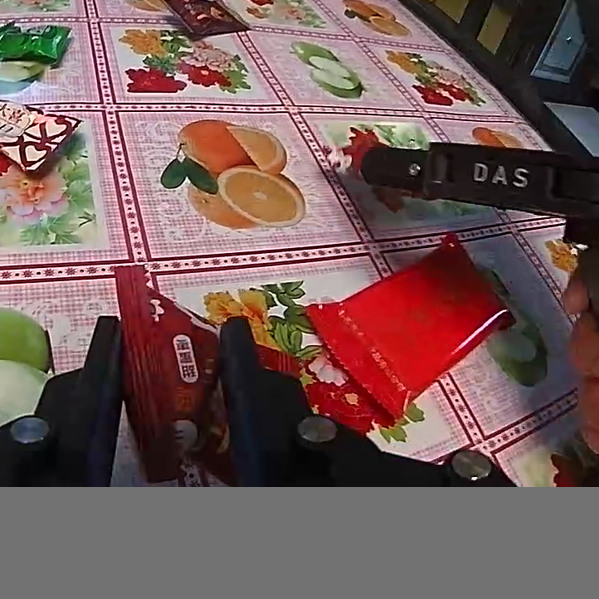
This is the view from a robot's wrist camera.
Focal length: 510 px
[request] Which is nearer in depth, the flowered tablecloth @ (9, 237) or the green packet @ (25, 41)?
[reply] the flowered tablecloth
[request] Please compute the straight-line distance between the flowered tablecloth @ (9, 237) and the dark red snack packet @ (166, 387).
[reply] 5.4 in
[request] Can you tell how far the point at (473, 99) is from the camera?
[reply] 18.0 in
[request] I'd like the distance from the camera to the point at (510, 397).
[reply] 9.1 in
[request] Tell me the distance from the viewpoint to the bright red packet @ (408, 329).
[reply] 8.9 in
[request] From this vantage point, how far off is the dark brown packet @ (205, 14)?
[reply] 14.9 in
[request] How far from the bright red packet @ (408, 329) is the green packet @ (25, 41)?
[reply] 11.5 in
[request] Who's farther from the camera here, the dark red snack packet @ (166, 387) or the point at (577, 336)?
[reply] the point at (577, 336)
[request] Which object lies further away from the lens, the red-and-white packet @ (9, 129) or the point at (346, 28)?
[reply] the point at (346, 28)
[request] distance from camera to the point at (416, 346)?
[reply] 8.7 in
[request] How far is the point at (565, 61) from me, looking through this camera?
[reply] 103.3 in
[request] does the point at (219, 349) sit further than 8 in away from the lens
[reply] nope
